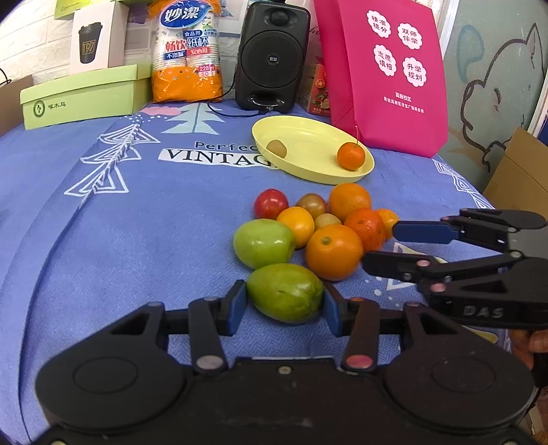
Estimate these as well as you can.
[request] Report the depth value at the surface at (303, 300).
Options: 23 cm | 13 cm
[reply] 13 cm
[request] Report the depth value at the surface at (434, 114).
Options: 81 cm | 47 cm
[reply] 47 cm
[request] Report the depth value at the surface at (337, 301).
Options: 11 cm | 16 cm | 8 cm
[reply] 11 cm
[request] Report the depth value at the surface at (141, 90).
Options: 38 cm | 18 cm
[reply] 38 cm
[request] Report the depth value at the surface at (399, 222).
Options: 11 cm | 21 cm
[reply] 21 cm
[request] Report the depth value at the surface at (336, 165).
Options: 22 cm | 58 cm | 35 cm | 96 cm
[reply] 35 cm
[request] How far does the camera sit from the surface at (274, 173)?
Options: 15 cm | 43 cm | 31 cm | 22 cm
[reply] 31 cm
